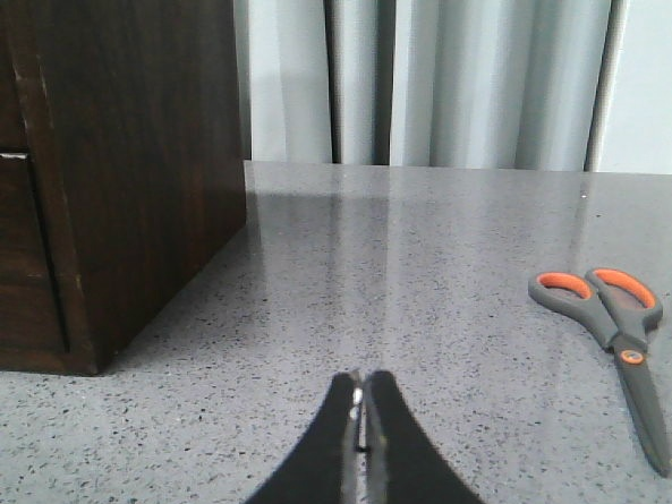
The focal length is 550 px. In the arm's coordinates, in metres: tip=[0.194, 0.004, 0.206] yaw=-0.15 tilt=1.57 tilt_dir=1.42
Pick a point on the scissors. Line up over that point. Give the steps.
Scissors: at (622, 341)
Spot straight below the gripper: below the image
Offset right in the image ≈ 0.141 m
Offset up in the image ≈ 0.176 m
Image right, in the arm's axes = (cos(yaw), sin(yaw)) = (cos(-0.15), sin(-0.15)) = (0.989, -0.149)
Image up, in the arm's axes = (-sin(yaw), cos(yaw)) = (0.149, 0.989)
Move = offset right × image right + offset up × image up = 0.141 × (0.989, -0.149) + 0.176 × (0.149, 0.989) = (0.166, 0.153) m
Target = tip + move = (0.194, 0.004) + (0.166, 0.153) = (0.360, 0.157) m
Distance to move = √(0.166² + 0.153²) = 0.226 m
Lined up to begin with (within 0.02 m)? 0.226 ≥ 0.02, so no
